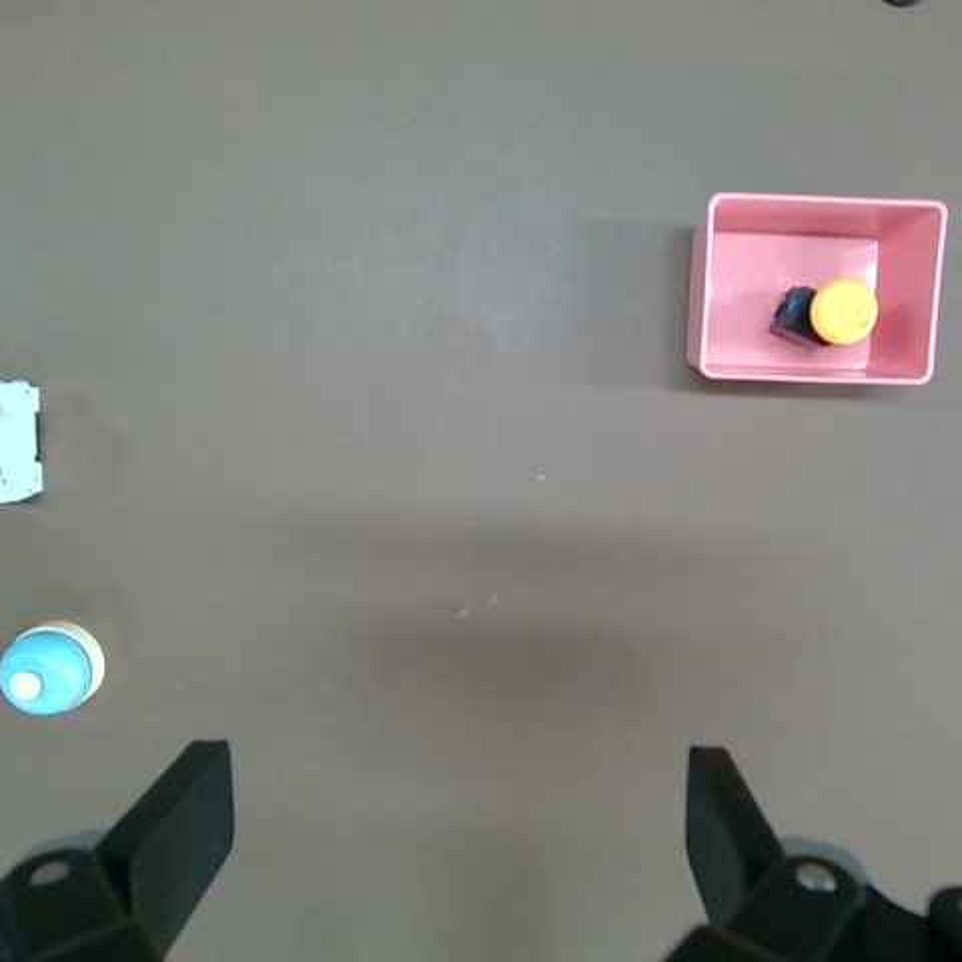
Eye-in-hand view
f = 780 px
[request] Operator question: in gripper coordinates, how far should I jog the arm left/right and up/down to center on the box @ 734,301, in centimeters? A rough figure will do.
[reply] right: 16 centimeters and up: 14 centimeters
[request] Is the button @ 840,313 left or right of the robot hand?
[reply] right
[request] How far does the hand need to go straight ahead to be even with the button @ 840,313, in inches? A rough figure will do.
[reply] 12 inches
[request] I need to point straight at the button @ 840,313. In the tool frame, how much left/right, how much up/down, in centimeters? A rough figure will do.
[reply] right: 20 centimeters and up: 13 centimeters
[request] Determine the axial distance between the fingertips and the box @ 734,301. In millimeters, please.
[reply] 387 millimeters
